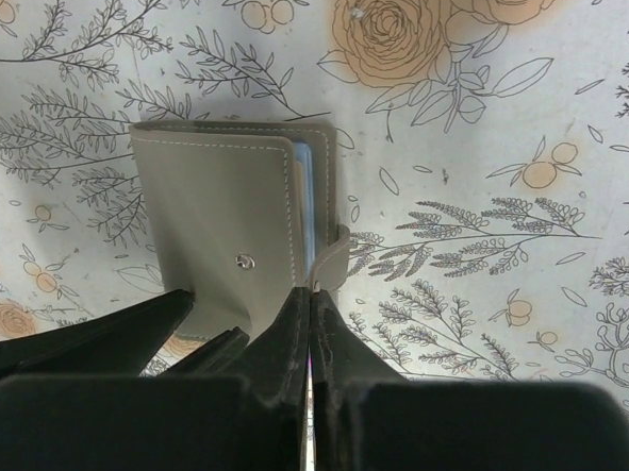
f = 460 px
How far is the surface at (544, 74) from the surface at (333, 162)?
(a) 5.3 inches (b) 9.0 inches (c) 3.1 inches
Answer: (c)
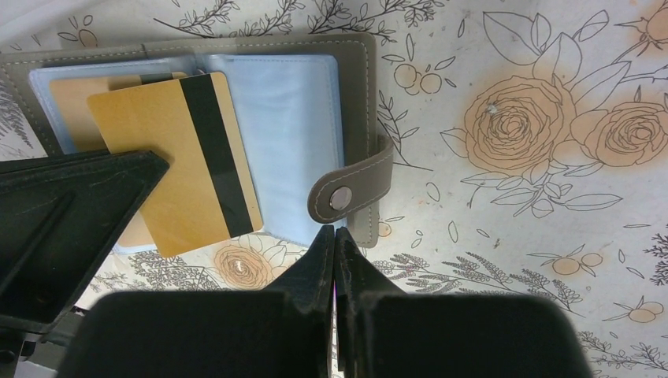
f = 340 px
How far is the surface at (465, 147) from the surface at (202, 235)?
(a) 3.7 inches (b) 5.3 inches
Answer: (b)
